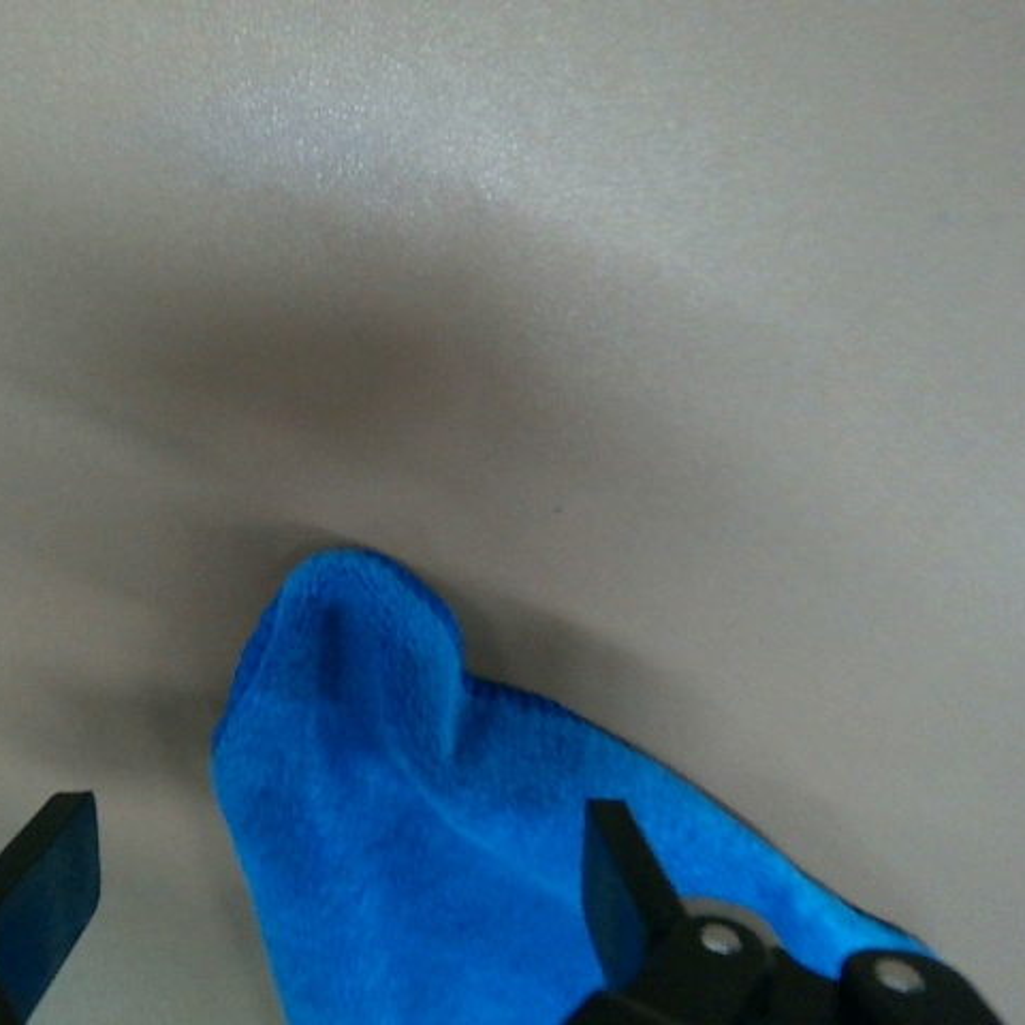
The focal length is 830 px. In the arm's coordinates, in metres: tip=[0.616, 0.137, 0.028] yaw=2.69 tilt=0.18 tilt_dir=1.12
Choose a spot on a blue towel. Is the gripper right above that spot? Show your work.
Blue towel: pixel (404, 795)
Going straight down, the gripper lands at: (352, 756)
Offset right in the picture ≈ 0.011 m
Offset up in the picture ≈ -0.011 m
Picture right, in the arm's axes = (cos(yaw), sin(yaw)) = (cos(2.69), sin(2.69)) = (-0.900, 0.436)
Picture up, in the arm's axes = (-sin(yaw), cos(yaw)) = (-0.436, -0.900)
Move = offset right · picture right + offset up · picture up = 0.011 · (-0.900, 0.436) + (-0.011) · (-0.436, -0.900) = (-0.005, 0.015) m
New position = tip + move = (0.616, 0.137) + (-0.005, 0.015) = (0.611, 0.152) m
Distance to move = √((-0.005)² + 0.015²) = 0.016 m
Lined up (within 0.02 m)? 0.016 < 0.02, so yes
